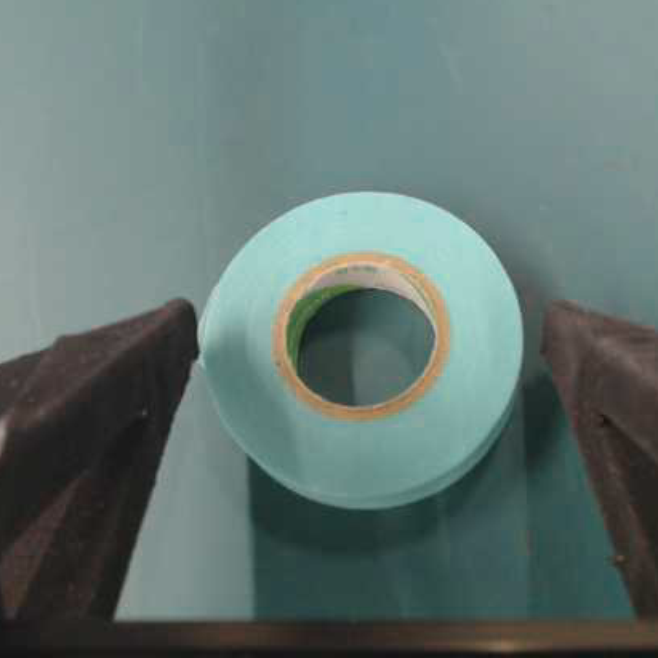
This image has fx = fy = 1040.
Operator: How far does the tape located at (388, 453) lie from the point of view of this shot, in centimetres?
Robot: approximately 16.6 centimetres
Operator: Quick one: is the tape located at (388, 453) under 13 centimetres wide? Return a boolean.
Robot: true
